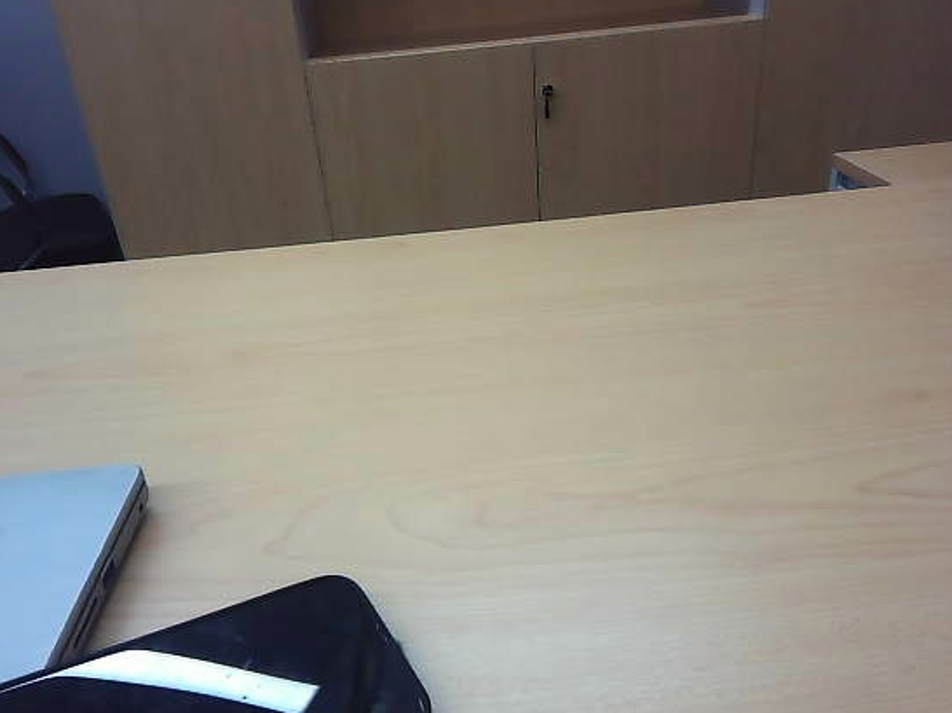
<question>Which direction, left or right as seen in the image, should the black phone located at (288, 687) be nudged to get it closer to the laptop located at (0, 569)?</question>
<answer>left</answer>
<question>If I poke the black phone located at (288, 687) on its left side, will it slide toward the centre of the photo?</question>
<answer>yes</answer>
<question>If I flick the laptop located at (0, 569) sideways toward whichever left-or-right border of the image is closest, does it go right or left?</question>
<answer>left</answer>
